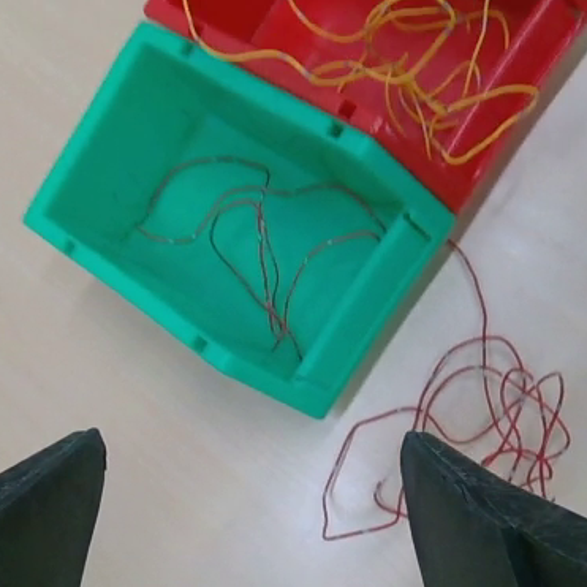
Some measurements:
the red plastic bin at [241, 18] lateral offset relative to the gripper: 12 mm left.
forward reach from the jaw tips to the green plastic bin at [170, 105]: 249 mm.
the green plastic bin at [170, 105] offset left or right of the gripper: 51 mm left.
